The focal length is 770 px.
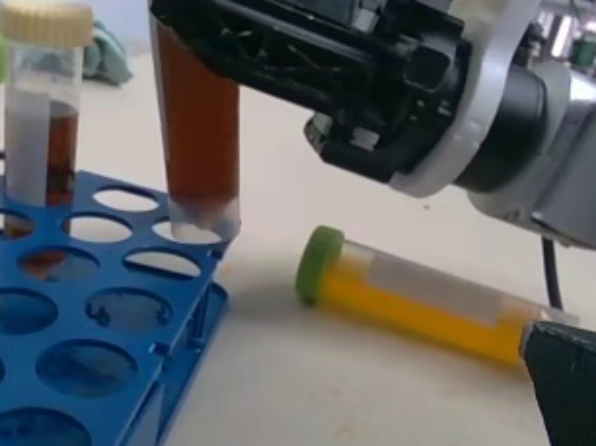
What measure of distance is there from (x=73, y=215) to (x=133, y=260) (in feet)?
0.117

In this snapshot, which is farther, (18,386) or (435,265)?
(435,265)

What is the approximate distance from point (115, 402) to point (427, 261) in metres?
0.253

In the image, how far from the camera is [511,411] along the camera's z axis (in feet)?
0.984

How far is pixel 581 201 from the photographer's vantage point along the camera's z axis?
0.292m

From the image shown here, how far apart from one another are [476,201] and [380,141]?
0.203 feet

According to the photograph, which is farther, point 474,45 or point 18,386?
point 474,45

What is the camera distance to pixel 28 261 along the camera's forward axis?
0.827ft

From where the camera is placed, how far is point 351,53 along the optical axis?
0.250m

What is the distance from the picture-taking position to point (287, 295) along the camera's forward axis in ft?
1.157

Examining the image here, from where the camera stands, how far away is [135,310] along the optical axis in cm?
24.0

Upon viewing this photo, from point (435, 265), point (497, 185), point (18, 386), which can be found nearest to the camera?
point (18, 386)

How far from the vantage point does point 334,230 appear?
34.8 centimetres

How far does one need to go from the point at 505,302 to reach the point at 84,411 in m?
0.204

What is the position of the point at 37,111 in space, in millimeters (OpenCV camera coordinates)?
(-94, -41, 271)

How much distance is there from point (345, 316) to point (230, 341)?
0.061m

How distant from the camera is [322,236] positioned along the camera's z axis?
0.343 meters

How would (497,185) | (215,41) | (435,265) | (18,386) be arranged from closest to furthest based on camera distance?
1. (18,386)
2. (215,41)
3. (497,185)
4. (435,265)

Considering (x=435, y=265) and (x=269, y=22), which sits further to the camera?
(x=435, y=265)

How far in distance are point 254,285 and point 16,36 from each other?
15.4 cm

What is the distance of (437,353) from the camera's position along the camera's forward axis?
33.2cm

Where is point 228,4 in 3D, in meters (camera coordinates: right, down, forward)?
(-0.022, -0.067, 0.240)

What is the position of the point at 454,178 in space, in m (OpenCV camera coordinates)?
(0.053, -0.015, 0.274)
